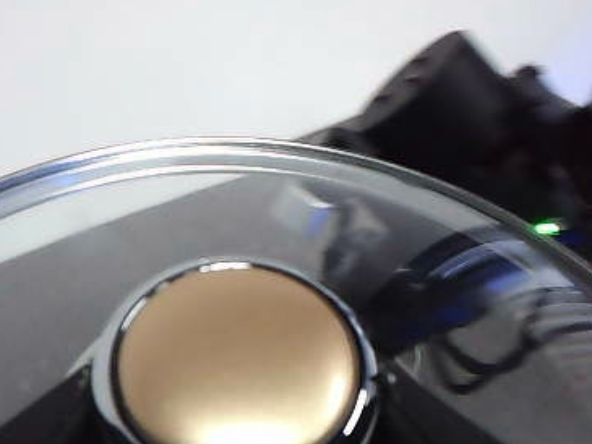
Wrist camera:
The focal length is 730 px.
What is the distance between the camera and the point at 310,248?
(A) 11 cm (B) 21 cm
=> (B)
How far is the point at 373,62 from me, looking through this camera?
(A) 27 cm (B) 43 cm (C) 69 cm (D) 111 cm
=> (D)
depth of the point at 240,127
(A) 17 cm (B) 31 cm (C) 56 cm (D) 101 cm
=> (D)
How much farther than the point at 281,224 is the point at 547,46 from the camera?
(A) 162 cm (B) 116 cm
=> (B)
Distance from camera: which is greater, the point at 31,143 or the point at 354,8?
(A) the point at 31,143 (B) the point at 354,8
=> (B)
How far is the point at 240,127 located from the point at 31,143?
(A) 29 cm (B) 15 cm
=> (A)
